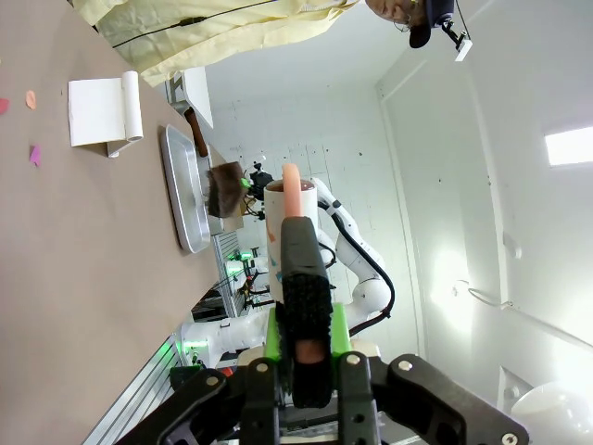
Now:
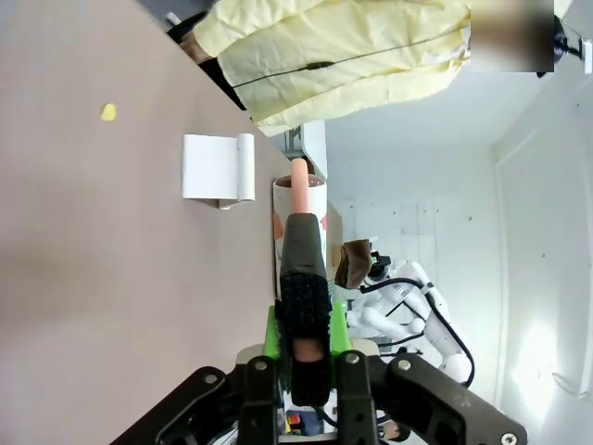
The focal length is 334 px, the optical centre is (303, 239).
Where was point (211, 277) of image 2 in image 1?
[112, 229]
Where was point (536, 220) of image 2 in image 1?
[428, 147]
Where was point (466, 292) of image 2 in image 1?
[367, 224]
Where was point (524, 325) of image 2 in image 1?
[431, 248]
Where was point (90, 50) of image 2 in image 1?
out of view
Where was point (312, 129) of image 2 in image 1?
[193, 77]
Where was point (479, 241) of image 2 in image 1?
[373, 174]
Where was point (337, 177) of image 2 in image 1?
[223, 130]
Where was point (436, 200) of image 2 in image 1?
[326, 140]
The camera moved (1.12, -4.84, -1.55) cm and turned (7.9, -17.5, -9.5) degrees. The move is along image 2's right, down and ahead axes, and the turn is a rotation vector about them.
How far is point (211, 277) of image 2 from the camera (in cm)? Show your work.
Match in image 1: (112, 229)
Lens distortion: too large to triangulate
Depth ≈ 55.8 cm
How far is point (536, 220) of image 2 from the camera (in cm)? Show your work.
Match in image 1: (428, 147)
Lens distortion: too large to triangulate
Depth ≈ 297.6 cm
